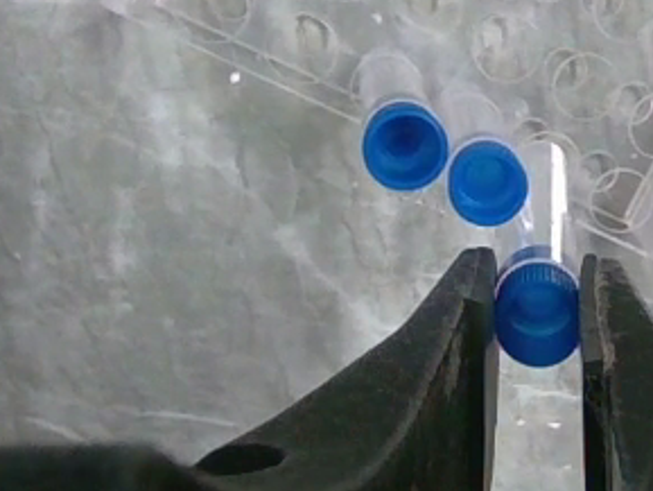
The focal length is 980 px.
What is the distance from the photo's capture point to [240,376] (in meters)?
0.263

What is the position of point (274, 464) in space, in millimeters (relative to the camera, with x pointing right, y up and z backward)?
(-2, -9, -43)

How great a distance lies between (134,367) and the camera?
263 mm

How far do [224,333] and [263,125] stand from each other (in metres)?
0.053

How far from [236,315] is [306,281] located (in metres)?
0.019

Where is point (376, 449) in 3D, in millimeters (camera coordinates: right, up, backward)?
(4, -16, -79)

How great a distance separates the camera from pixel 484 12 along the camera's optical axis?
0.230 meters

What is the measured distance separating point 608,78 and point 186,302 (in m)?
0.117

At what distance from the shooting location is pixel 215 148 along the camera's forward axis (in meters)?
0.245

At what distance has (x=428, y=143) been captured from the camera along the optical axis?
154 mm

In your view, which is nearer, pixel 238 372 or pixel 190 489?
pixel 190 489

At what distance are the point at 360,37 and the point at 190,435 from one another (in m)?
0.109

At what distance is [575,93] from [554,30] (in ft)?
0.054

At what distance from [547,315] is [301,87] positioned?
0.408 ft

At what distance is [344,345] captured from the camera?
0.259 meters

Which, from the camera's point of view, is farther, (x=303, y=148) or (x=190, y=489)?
(x=303, y=148)

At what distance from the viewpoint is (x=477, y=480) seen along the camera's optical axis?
0.117 meters

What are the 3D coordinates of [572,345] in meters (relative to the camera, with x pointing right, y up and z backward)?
(0.033, -0.014, -0.131)

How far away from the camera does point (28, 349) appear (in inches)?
10.36

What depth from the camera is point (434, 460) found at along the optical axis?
0.084 m
